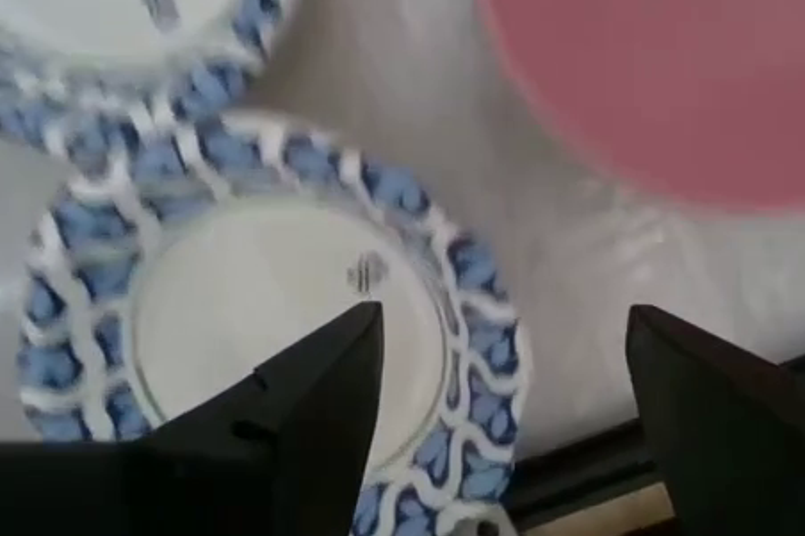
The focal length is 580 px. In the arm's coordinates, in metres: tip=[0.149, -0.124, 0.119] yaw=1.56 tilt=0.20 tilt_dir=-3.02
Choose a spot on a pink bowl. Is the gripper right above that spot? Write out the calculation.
Pink bowl: at (725, 31)
Spot straight below the gripper: (484, 232)
Offset right in the image: about 0.086 m
Offset up in the image: about 0.076 m
Image right, in the arm's axes = (cos(yaw), sin(yaw)) = (cos(1.56), sin(1.56)) = (0.011, 1.000)
Image up, in the arm's axes = (-sin(yaw), cos(yaw)) = (-1.000, 0.011)
Move = offset right * image right + offset up * image up = 0.086 * (0.011, 1.000) + 0.076 * (-1.000, 0.011) = (-0.075, 0.087) m
Target = tip + move = (0.149, -0.124) + (-0.075, 0.087) = (0.074, -0.037) m
Distance to move = sqrt((-0.075)^2 + 0.087^2) = 0.115 m
Lined up (within 0.02 m)? 0.115 >= 0.02, so no
